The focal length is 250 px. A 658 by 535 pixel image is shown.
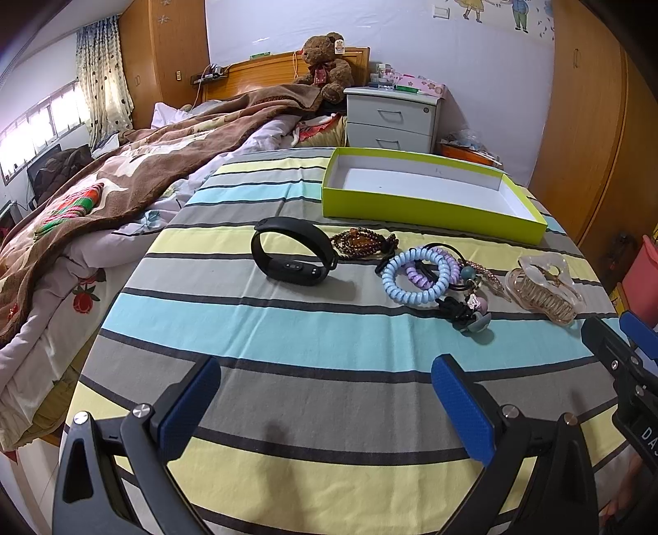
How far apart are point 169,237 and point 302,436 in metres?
0.254

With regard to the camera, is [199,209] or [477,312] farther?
[199,209]

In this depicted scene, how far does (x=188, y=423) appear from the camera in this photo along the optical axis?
0.074m

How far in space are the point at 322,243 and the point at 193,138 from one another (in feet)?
3.595

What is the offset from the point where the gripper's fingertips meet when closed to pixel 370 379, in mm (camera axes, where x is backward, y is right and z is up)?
(-14, 28, -23)

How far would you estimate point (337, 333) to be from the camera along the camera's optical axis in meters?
0.167

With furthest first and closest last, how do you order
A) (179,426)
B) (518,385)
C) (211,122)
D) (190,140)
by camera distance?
(211,122) > (190,140) > (518,385) > (179,426)

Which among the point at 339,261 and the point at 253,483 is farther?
the point at 339,261

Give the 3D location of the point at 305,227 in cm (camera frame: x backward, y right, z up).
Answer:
(-16.8, -1.3, 3.7)

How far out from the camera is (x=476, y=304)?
0.163 metres

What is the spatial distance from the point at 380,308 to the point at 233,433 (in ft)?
0.424

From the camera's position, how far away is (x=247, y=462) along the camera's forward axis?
0.355 feet

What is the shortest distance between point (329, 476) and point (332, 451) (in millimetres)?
15

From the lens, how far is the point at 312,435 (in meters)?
0.121

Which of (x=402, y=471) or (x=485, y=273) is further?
(x=485, y=273)

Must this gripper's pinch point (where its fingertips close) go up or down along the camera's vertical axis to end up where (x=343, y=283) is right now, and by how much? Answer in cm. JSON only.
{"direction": "up", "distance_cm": 3.4}

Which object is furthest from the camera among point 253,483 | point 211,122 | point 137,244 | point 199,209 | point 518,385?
point 211,122

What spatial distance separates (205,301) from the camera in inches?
7.40

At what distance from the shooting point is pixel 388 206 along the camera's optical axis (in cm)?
23.9

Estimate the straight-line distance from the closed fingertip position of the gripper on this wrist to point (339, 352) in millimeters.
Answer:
30

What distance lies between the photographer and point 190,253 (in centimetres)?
23.0

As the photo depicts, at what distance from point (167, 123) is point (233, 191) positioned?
67.84 inches

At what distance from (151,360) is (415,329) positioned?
0.639 ft

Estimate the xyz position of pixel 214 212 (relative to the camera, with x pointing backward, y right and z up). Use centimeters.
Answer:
(-28.1, -13.6, 8.7)

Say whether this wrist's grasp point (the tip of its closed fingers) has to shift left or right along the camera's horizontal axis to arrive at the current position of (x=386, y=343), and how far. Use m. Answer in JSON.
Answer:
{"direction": "right", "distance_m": 0.041}

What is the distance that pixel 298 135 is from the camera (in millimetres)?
849

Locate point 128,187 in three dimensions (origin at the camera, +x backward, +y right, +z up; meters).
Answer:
(-0.526, -0.565, 0.275)
